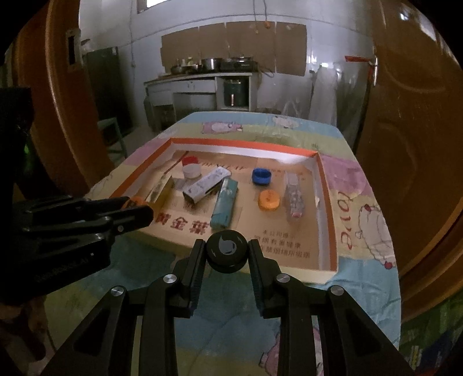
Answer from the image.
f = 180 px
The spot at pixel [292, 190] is two centimetres above the work surface.
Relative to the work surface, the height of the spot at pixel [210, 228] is zero centimetres.
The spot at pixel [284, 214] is zero centimetres above the work surface.
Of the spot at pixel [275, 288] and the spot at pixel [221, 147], the spot at pixel [275, 288] is higher.
